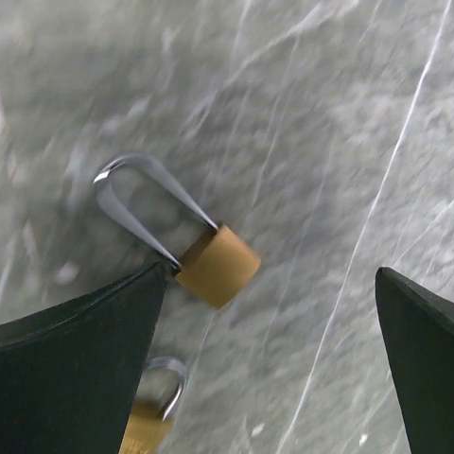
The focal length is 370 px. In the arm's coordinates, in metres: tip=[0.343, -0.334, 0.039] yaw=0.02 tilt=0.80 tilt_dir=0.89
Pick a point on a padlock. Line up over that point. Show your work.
Padlock: pixel (219, 264)
Going straight down, the gripper lands at: (250, 261)
Error right in the picture ≈ -0.014 m
Error up in the picture ≈ 0.001 m
Picture right, in the arm's axes = (cos(yaw), sin(yaw)) = (cos(0.02), sin(0.02)) = (1.000, 0.020)
Picture up, in the arm's axes = (-sin(yaw), cos(yaw)) = (-0.020, 1.000)
Move = error right × picture right + error up × picture up = -0.014 × (1.000, 0.020) + 0.001 × (-0.020, 1.000) = (-0.014, 0.001) m
Target = tip + move = (0.343, -0.334) + (-0.014, 0.001) = (0.329, -0.333) m
Length of the move = √((-0.014)² + 0.001²) = 0.014 m
Already lined up (within 0.02 m)? 0.014 < 0.02, so yes
